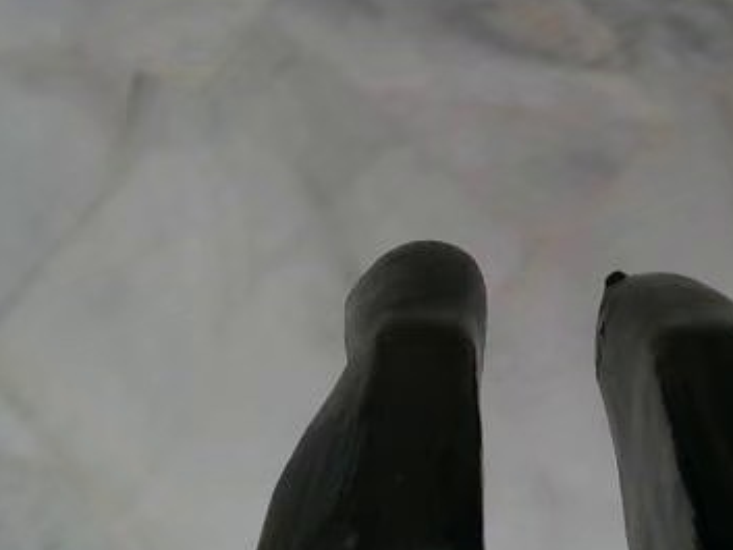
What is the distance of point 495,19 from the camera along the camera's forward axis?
69.3 cm

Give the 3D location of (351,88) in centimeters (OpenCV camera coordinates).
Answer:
(-1.2, -15.8, 72.1)

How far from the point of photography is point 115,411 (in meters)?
0.755

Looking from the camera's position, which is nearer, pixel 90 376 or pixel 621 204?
pixel 621 204

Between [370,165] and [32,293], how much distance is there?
0.327m

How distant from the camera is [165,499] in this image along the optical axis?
0.739m

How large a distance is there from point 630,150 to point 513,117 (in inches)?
3.83

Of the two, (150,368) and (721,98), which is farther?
(150,368)

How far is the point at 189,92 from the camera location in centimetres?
77.1

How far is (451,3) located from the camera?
0.706 metres

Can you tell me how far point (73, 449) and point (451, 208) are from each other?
1.239 feet

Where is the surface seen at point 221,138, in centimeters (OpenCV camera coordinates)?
(-12.4, -11.9, 75.2)

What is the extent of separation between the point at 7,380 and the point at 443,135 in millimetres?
435

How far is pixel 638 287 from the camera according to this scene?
91 mm

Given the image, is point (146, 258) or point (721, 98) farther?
point (146, 258)

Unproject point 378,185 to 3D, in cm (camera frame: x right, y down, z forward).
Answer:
(1.1, -7.4, 70.5)

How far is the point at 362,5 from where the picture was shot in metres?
0.732

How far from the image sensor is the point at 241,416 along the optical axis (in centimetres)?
72.6

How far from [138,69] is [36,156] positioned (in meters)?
0.126

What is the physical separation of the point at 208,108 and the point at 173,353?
21.3 centimetres

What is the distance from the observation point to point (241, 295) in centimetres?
73.1
